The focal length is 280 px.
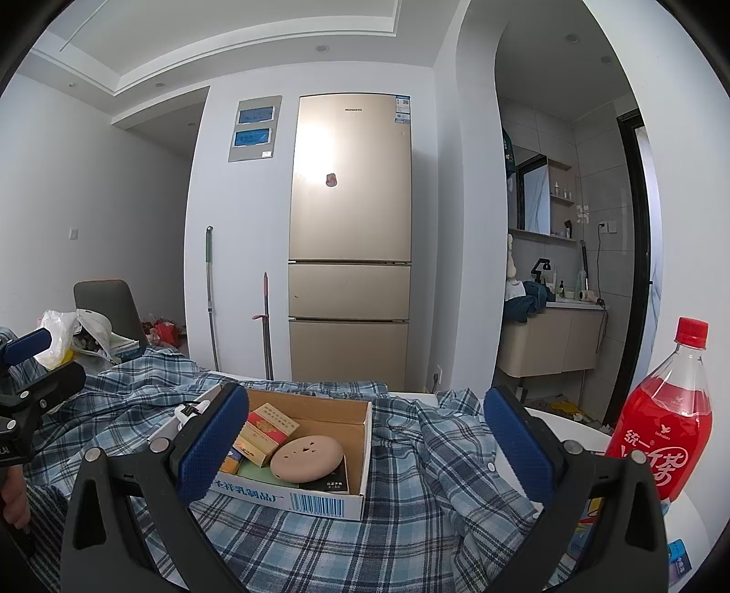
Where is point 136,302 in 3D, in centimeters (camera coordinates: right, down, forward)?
(-252.3, -2.7, 235.4)

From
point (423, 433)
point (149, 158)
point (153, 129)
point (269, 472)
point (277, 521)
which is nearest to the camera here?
point (277, 521)

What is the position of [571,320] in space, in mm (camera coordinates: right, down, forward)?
(1150, 90, 1239)

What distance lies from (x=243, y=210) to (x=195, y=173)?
0.53m

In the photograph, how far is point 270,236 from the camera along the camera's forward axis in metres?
1.62

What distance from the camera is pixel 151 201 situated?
2.39m

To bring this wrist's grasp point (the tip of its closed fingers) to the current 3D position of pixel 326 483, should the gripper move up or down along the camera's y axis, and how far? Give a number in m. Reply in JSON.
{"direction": "down", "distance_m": 0.137}

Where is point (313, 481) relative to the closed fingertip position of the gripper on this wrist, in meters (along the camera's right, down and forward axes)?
(-0.050, 0.136, 0.103)

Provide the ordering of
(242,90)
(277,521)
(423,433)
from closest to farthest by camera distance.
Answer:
(277,521), (423,433), (242,90)

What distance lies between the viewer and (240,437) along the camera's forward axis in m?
0.26

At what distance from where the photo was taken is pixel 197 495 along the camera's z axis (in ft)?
0.19

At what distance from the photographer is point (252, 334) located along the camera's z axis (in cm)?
171.4

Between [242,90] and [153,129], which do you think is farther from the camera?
[153,129]

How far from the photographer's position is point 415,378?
177.6cm

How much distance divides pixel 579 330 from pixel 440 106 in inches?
62.98

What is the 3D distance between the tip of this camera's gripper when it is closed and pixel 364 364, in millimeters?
1114

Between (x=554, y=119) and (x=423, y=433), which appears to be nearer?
(x=423, y=433)

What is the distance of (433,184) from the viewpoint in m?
1.60

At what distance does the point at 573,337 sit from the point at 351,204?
138.6cm

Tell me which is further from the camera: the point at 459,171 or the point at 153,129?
the point at 153,129

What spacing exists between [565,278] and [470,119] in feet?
4.25

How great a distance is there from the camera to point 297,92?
1480 mm

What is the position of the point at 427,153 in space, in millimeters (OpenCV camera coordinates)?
(402, -960, 1567)

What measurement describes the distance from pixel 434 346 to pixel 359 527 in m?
1.53

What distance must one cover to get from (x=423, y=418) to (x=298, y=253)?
0.97m

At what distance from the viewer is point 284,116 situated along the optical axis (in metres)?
1.51

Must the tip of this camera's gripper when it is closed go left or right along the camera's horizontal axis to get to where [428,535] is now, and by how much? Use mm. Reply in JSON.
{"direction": "right", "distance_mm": 56}
